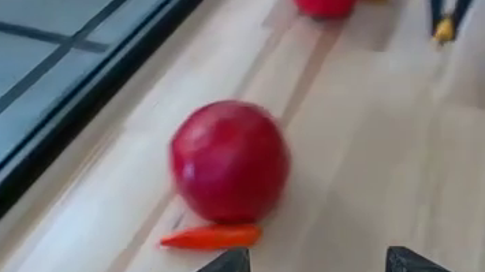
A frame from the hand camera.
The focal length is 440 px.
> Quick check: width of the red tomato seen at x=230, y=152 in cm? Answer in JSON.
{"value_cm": 6.3}
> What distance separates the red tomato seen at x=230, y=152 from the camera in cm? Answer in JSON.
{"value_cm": 22.2}
